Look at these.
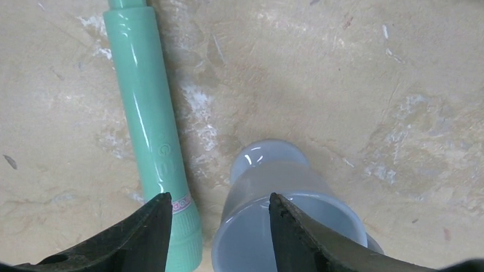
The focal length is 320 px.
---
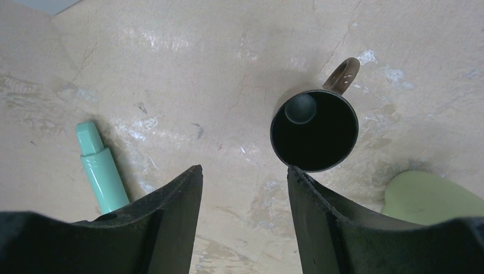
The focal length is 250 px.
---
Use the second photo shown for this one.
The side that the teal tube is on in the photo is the left.
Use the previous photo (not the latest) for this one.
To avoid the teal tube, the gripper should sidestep right.
